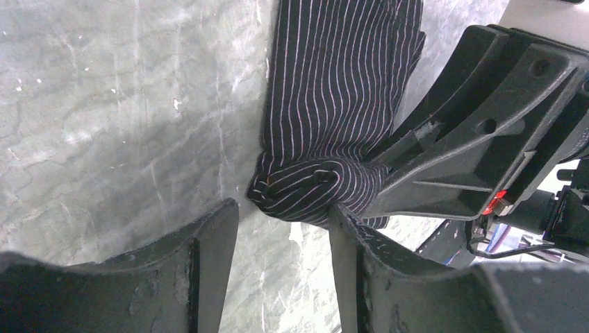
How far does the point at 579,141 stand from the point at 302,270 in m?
0.183

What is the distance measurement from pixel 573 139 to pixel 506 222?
341 millimetres

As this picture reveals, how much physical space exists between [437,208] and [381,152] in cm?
4.9

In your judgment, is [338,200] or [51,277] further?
[338,200]

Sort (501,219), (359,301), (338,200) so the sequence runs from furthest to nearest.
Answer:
(501,219)
(338,200)
(359,301)

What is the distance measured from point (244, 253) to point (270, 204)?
36 millimetres

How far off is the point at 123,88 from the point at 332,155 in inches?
4.24

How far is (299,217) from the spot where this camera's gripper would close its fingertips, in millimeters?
12

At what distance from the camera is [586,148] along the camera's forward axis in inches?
7.35

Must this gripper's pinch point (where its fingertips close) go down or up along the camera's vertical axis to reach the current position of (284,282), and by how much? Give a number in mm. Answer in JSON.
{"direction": "down", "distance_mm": 56}

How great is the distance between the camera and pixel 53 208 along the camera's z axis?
0.104 meters

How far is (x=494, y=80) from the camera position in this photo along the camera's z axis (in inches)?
6.51

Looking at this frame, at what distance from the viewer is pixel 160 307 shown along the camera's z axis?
0.065 meters

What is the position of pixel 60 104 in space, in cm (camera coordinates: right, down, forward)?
(-7.8, -2.1, 9.9)

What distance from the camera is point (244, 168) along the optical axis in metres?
0.152

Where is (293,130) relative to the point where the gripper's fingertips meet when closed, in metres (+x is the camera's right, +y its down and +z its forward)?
(0.006, -0.037, 0.006)

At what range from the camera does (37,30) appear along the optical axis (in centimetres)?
9.1

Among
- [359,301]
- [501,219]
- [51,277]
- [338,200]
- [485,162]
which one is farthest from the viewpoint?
[501,219]

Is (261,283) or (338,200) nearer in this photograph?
(338,200)

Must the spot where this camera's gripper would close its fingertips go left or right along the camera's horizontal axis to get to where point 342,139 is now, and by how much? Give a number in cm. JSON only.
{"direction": "right", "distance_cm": 3.4}

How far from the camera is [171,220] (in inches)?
5.28

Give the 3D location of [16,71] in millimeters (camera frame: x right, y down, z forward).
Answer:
(-85, -30, 91)

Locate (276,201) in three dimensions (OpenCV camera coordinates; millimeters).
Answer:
(-9, 17, 150)

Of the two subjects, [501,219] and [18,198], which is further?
[501,219]

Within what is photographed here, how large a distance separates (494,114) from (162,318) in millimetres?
165

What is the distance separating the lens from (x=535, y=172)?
0.166 metres

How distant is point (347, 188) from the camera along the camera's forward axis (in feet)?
0.476
